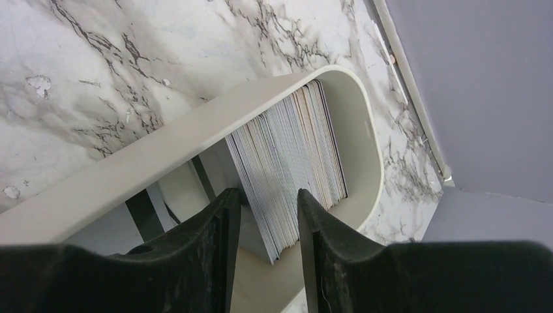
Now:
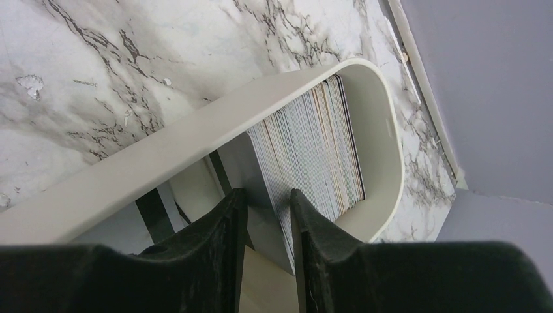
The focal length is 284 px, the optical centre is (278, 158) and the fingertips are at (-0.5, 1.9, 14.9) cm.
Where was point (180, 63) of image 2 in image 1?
[179, 64]
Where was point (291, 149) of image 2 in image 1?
[274, 151]
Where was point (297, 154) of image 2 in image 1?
[280, 156]
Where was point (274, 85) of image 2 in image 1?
[259, 89]
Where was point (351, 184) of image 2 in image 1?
[333, 183]
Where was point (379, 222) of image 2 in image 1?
[360, 219]
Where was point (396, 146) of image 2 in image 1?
[375, 147]
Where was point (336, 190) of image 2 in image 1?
[319, 189]
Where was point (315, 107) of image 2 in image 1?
[296, 110]
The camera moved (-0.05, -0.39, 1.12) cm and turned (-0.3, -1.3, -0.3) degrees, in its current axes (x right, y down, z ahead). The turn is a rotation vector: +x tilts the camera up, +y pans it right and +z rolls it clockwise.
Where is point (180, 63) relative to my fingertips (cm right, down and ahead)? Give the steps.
Same point in image 1: (179, 64)
Lens distortion: small
Corrected for the turn = (179, 64) rotated by (0.3, 1.3, 0.3) degrees = (186, 63)
Shift in x = 186 - 180 = 6 px, too small to triangulate
Estimated depth: about 16.3 cm
Right of the camera = (x - centre x) * depth / focal length = (180 - 278) * 16.3 / 284 = -5.6 cm
Down from the camera = (y - centre y) * depth / focal length = (63 - 158) * 16.3 / 284 = -5.5 cm
Offset = (right, down, depth) - fingertips = (-5.6, -5.5, 16.3) - (-0.5, 1.9, 14.9) = (-5.1, -7.4, 1.4) cm
Between the fingers? no
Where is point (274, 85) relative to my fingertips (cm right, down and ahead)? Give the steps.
Same point in image 1: (259, 89)
Lens distortion: small
Corrected for the turn = (259, 89) rotated by (0.3, 1.3, 0.3) degrees = (266, 87)
Shift in x = 266 - 274 = -8 px, too small to triangulate
Estimated depth: about 15.5 cm
Right of the camera = (x - centre x) * depth / focal length = (274 - 278) * 15.5 / 284 = -0.2 cm
Down from the camera = (y - centre y) * depth / focal length = (85 - 158) * 15.5 / 284 = -4.0 cm
Offset = (right, down, depth) - fingertips = (-0.2, -4.0, 15.5) - (-0.5, 1.9, 14.9) = (0.3, -5.9, 0.6) cm
Between the fingers? no
